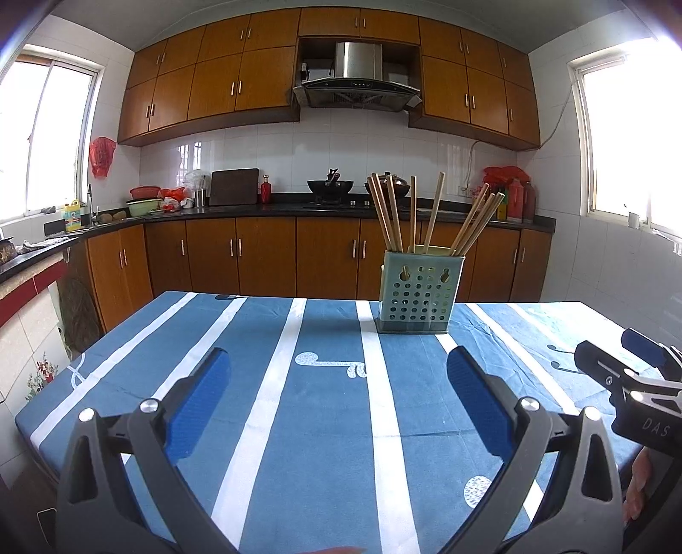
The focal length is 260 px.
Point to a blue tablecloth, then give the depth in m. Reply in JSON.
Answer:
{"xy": [324, 426], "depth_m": 0.240}

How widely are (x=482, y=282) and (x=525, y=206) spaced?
797 mm

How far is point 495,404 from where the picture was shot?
6.9cm

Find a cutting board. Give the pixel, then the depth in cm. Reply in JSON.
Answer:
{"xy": [235, 188], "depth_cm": 189.9}

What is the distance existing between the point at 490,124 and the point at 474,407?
2157mm

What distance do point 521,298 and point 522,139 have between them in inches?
51.25

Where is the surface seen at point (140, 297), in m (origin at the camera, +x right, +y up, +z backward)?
(-1.426, -0.136, -1.464)

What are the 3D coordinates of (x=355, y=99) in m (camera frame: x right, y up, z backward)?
(0.110, 1.302, -1.581)

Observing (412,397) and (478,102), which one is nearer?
(412,397)

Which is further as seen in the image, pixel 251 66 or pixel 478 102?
pixel 478 102

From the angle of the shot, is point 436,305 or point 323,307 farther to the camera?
point 323,307

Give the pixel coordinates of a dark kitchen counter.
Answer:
(277, 203)

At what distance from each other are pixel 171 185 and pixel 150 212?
0.396m

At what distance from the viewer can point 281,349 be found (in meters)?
0.378

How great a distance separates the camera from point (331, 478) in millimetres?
179

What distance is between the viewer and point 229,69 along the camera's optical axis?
133.2 centimetres

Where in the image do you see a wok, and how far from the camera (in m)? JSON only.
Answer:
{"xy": [331, 189], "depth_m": 1.622}

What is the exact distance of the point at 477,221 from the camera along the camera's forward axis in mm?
351

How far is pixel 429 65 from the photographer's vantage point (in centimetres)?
135.9

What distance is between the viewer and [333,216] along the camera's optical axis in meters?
1.501

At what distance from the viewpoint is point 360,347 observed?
395 millimetres

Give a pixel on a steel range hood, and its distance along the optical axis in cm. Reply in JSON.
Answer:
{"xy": [356, 77], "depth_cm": 131.5}
